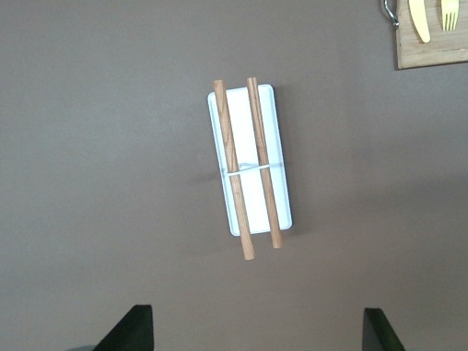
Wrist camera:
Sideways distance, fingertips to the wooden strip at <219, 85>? left 6.7 cm
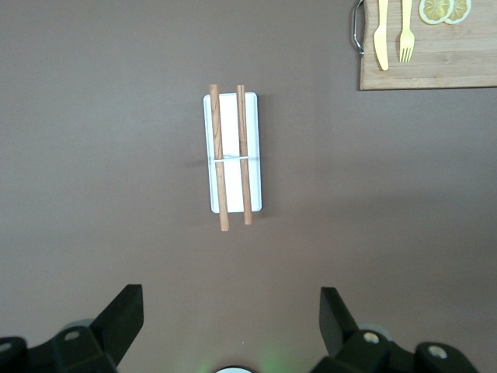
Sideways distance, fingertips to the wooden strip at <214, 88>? left 4.7 cm
